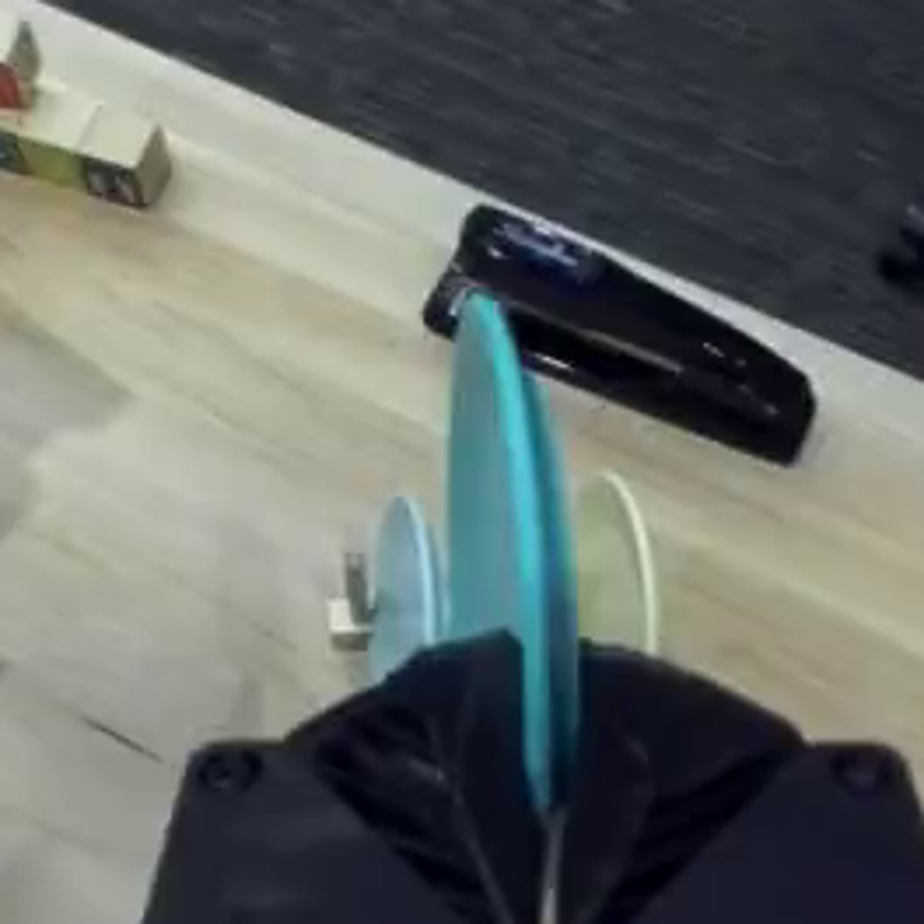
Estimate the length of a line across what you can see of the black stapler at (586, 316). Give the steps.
Physical size ≈ 17.2 cm
Edge pixels: (449, 264), (815, 405)
Size in the image = √((815 - 449)² + (405 - 264)²) = 392 px
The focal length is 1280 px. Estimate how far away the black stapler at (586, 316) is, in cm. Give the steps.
Depth = focal length × physical size / size in the image = 1280 × 17.2 / 392 = 56.2 cm
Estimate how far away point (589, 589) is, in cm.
47.8
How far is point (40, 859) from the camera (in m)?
0.486
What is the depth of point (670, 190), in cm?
177.9
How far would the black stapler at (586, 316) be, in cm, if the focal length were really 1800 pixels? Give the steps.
Depth = focal length × physical size / size in the image = 1800 × 17.2 / 392 = 79.0 cm
